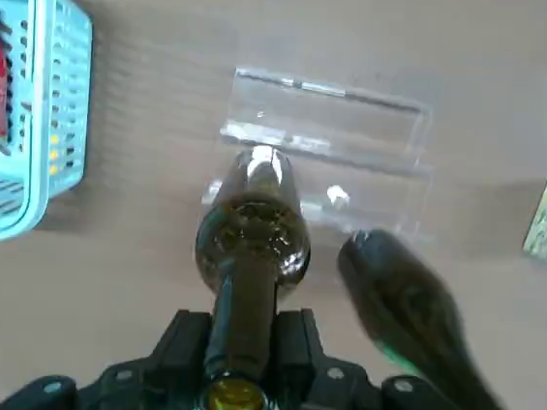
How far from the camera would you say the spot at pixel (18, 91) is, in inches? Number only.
21.4
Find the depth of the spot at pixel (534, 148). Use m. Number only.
0.582
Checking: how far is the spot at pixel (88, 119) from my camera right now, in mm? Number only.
557
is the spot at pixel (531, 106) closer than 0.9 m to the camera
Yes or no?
yes
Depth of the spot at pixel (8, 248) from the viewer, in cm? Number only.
59.7
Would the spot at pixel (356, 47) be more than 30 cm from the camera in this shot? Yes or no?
yes
